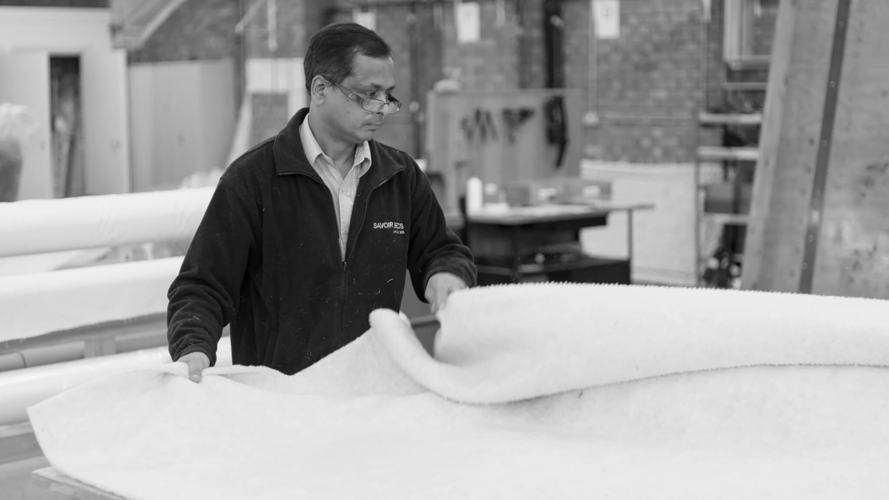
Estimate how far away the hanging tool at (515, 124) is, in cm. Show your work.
Opposite edges: (512, 108), (512, 143)
Actual span across the line of sight ~ 26.2 cm
Span in pixels = 143 - 108 = 35 px
Focal length ~ 1060 px
Depth = focal length * actual span / span in pixels = 1060 * 26.2 / 35 = 793.5 cm
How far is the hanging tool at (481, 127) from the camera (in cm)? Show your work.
Opposite edges: (459, 125), (496, 125)
Actual span across the line of sight ~ 26.6 cm
Span in pixels = 496 - 459 = 37 px
Depth = focal length * actual span / span in pixels = 1060 * 26.6 / 37 = 762.1 cm
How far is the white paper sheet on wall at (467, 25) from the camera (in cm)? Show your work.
Opposite edges: (467, 2), (467, 43)
Actual span across the line of sight ~ 36.2 cm
Span in pixels = 43 - 2 = 41 px
Depth = focal length * actual span / span in pixels = 1060 * 36.2 / 41 = 935.9 cm
